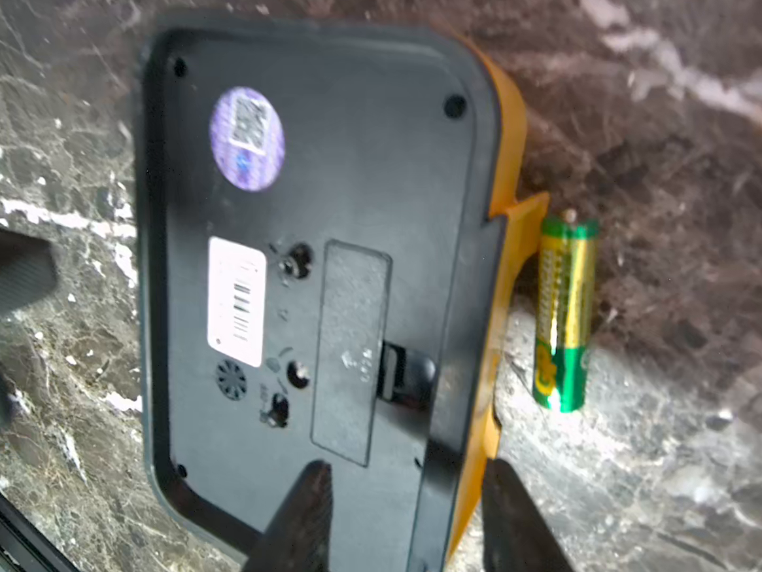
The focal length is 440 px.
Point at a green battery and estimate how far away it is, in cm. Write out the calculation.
Pixel: (567, 238)
Opposite edges: (556, 411), (570, 210)
Size in the image = sqrt((570 - 556)^2 + (411 - 210)^2) = 201 px
Actual size: about 4.9 cm
Distance = focal length * actual size / size in the image = 440 * 4.9 / 201 = 10.7 cm
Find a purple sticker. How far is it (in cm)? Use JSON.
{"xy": [248, 140], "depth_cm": 11.0}
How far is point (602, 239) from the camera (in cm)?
11.6
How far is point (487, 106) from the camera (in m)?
0.08
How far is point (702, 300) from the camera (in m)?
0.11
